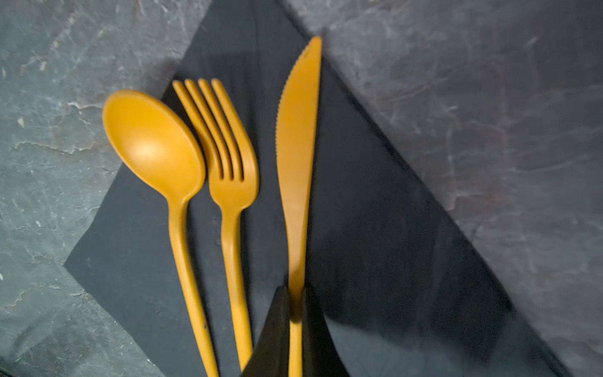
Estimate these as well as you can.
1. To crop away whatever lies beyond the knife seen at (297, 146), on the side opposite the spoon seen at (153, 146), which edge of the image would you trim, right or left?
1: left
2: right
2
2. Of the right or left border of the picture, which does the spoon seen at (153, 146) sit nearer to?
1: right
2: left
2
